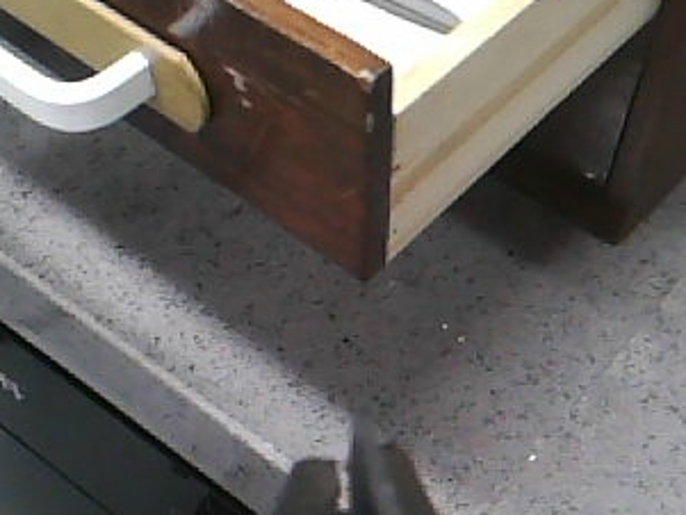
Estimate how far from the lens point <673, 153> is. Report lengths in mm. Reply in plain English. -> In this image, the depth of point <673, 153> is roughly 466 mm.
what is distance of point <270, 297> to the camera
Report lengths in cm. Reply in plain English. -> The z-distance from the camera to point <270, 297> is 44.6 cm.
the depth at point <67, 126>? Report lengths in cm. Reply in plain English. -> The depth of point <67, 126> is 31.5 cm.
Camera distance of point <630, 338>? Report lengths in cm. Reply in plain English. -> Along the camera's viewing axis, point <630, 338> is 44.2 cm out.
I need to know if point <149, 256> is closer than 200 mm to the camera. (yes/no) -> no
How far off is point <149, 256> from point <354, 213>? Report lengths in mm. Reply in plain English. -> The estimated distance from point <149, 256> to point <354, 213> is 180 mm.
